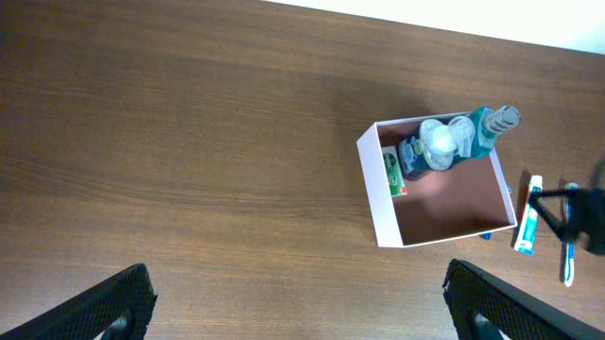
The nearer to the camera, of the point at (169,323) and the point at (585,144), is the point at (169,323).
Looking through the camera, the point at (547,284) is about 54.4 centimetres away.
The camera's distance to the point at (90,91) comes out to 52.4 centimetres.
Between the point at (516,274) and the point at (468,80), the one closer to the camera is the point at (516,274).
